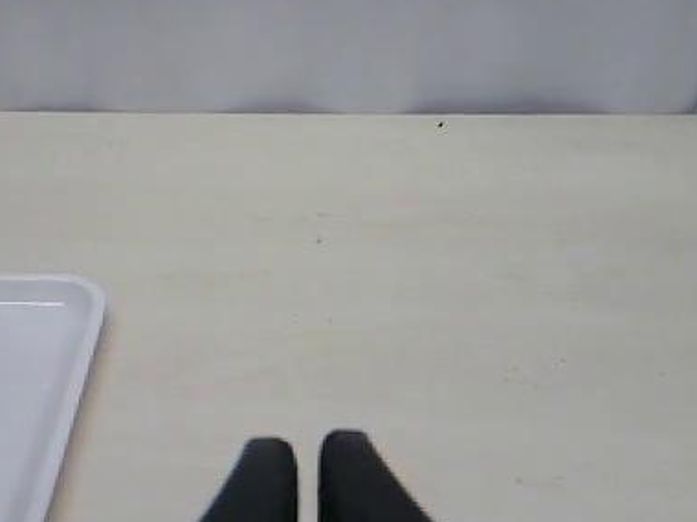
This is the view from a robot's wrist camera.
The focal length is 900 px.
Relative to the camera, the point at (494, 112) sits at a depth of 0.72 m.
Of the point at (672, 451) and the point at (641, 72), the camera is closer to the point at (672, 451).
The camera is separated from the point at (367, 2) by 0.66 m.
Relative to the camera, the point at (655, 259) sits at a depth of 0.55 m.
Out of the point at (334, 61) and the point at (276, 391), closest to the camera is the point at (276, 391).
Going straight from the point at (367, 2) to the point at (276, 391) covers 0.34 m.
